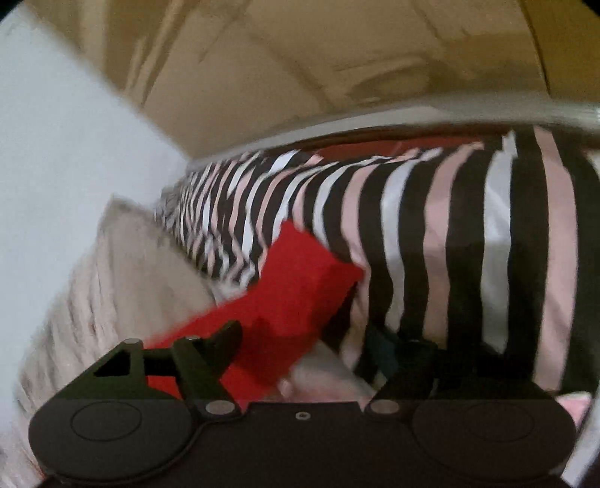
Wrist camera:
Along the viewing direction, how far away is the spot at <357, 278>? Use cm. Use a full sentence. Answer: The spot at <357, 278> lies at roughly 14.8 cm from the camera.
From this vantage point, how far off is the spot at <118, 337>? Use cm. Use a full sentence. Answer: The spot at <118, 337> sits 25.0 cm from the camera.
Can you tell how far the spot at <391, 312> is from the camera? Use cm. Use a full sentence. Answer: The distance from the camera to the spot at <391, 312> is 12.9 cm.
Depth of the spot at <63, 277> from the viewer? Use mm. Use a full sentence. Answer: The estimated depth of the spot at <63, 277> from the camera is 957 mm.
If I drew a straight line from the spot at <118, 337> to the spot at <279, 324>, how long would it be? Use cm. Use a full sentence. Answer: The distance from the spot at <118, 337> to the spot at <279, 324> is 21.3 cm.
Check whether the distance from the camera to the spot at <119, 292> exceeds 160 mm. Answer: Yes.
